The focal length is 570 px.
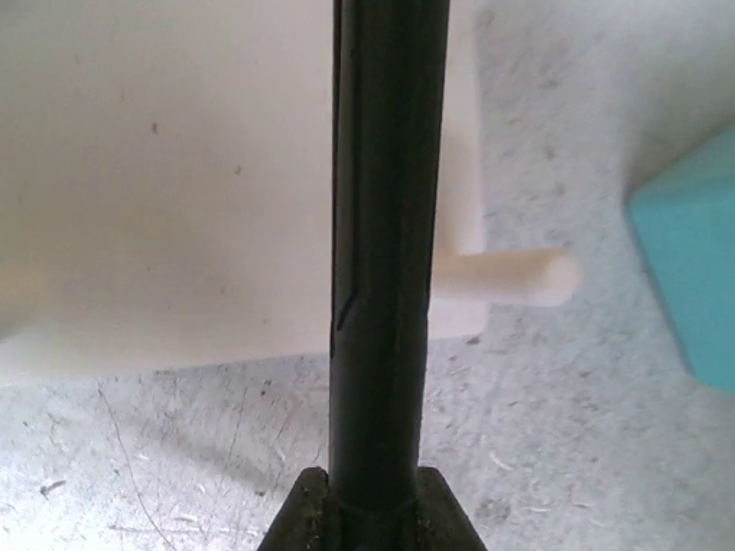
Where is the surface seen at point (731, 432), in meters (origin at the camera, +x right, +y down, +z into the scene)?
(0.170, 0.073, 0.256)

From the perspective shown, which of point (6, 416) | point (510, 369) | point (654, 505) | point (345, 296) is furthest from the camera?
point (654, 505)

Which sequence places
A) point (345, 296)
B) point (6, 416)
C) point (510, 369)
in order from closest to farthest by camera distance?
1. point (345, 296)
2. point (6, 416)
3. point (510, 369)

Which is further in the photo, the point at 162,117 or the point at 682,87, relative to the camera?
the point at 682,87

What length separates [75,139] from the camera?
15.4cm

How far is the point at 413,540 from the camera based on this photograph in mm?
73

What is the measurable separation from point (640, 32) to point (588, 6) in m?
0.03

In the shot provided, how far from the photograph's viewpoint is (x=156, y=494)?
16.5 cm

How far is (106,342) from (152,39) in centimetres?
8.6

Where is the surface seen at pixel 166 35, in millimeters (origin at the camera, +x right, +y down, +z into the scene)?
(-56, -67, 159)

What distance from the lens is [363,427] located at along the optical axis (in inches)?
2.94

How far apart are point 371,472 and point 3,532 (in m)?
0.13

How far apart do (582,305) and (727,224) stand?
0.06 m

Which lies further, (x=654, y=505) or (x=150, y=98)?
(x=654, y=505)

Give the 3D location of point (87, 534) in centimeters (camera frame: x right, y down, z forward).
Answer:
(-8.1, 7.5, 15.8)

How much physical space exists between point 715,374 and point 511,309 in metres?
0.10

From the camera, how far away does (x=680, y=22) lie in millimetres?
243

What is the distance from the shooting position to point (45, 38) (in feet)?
0.49

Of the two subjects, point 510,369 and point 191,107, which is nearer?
point 191,107

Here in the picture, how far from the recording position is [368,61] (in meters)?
0.06

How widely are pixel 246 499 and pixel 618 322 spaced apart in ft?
0.53

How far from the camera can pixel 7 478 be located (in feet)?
0.50

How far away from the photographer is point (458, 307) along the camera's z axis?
7.73 inches
